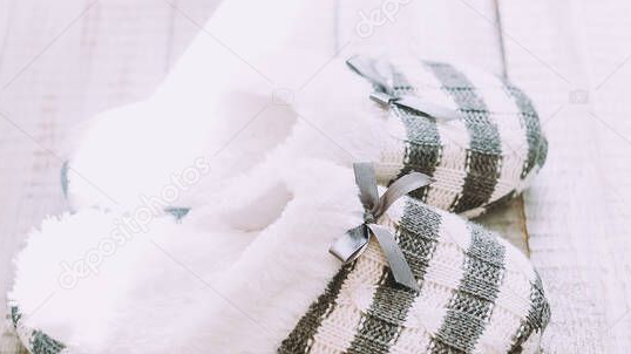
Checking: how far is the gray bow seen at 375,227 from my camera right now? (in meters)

0.793 m.

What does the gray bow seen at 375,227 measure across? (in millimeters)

48 mm.

